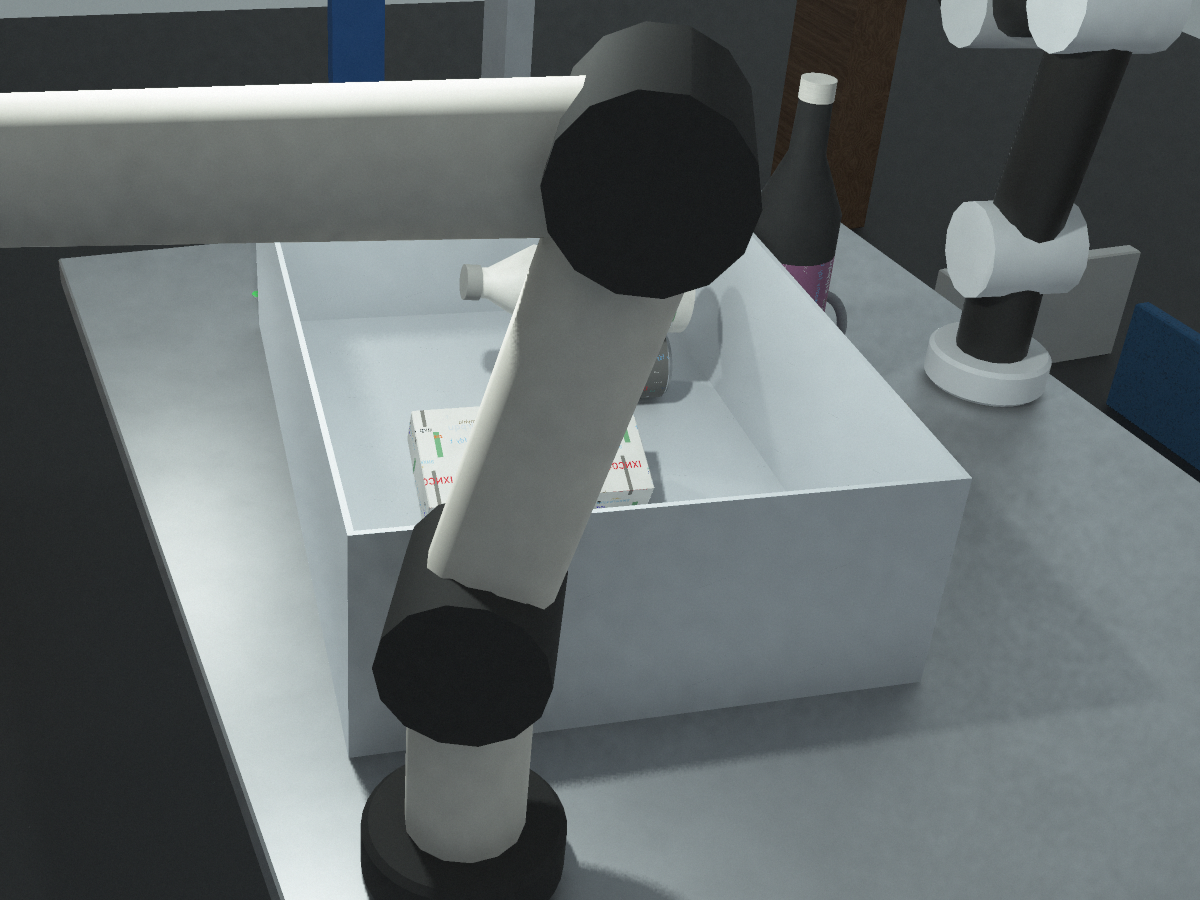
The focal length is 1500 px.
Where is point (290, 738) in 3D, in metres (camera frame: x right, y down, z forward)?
(-0.196, 0.183, 0.950)

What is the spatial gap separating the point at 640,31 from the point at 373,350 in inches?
30.64

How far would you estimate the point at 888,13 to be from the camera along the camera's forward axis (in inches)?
152.09

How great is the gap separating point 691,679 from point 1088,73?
0.624 metres

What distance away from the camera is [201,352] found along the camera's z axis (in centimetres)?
136.7

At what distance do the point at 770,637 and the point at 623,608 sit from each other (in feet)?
0.368

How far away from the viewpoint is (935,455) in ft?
3.273

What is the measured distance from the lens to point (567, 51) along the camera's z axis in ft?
17.657

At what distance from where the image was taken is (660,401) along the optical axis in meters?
1.355

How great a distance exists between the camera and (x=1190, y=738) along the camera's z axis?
102.3 cm

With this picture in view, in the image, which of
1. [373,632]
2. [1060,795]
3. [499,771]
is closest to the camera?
[499,771]

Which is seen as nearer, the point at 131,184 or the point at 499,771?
the point at 131,184

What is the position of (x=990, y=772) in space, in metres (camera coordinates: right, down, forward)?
(0.255, 0.211, 0.977)

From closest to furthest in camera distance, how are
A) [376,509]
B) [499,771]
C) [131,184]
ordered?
[131,184] → [499,771] → [376,509]

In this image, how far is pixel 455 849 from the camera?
2.700ft

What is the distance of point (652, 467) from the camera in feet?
4.126

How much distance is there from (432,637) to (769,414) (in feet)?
1.947

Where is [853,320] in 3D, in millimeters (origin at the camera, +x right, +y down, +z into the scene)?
(261, -133, 1540)

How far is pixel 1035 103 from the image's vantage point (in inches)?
50.18

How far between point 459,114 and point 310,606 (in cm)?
52.9

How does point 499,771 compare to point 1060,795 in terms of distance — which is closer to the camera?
point 499,771

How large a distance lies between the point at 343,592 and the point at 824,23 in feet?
11.074

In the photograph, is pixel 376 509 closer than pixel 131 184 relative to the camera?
No
